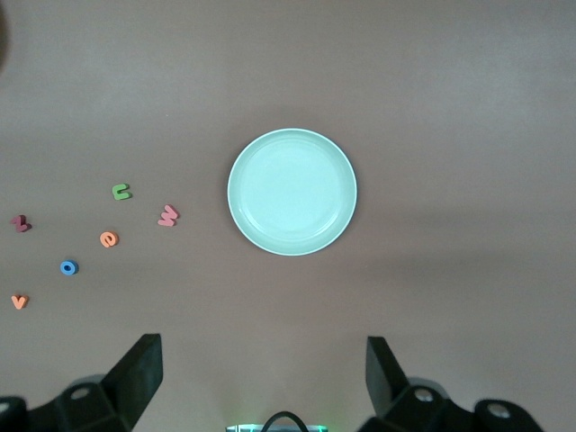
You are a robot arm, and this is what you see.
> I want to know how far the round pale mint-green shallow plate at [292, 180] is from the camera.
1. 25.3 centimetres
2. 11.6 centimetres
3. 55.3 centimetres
3
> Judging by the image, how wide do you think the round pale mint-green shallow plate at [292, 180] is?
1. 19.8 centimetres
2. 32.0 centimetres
1
